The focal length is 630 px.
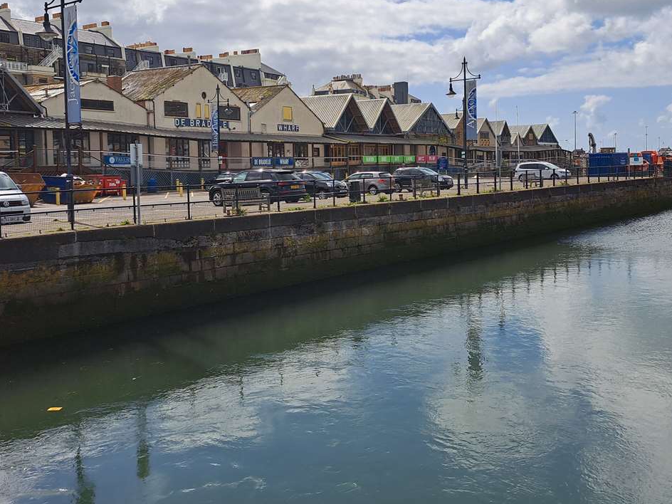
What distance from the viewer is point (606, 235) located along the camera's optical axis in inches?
1537

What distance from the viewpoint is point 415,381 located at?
1438cm

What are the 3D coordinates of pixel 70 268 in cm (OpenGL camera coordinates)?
(-723, -43, -1761)

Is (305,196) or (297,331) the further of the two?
(305,196)

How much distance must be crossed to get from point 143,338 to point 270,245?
6.80 m

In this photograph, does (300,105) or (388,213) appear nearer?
(388,213)

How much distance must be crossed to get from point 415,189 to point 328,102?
1406 inches

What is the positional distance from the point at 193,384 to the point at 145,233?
21.0ft

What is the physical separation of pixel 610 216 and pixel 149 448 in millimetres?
44303

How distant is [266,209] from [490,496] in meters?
16.9

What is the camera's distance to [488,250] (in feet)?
110

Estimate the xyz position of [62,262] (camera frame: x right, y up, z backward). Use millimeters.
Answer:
(-7376, -249, -17402)

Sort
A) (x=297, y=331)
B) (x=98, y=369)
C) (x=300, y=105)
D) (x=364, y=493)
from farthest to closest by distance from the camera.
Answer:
1. (x=300, y=105)
2. (x=297, y=331)
3. (x=98, y=369)
4. (x=364, y=493)

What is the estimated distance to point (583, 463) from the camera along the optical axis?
10276 millimetres

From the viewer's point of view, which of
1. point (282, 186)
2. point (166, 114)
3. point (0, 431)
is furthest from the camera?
point (166, 114)

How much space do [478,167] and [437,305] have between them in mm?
39114

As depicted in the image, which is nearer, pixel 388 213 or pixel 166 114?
pixel 388 213

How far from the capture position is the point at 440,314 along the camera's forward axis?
20532 millimetres

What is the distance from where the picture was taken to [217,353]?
1668 cm

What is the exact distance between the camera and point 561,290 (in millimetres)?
23803

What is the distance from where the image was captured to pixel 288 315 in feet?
67.4

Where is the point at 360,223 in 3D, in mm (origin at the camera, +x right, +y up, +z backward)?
(1077, 1271, -27173)

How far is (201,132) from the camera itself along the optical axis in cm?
5047
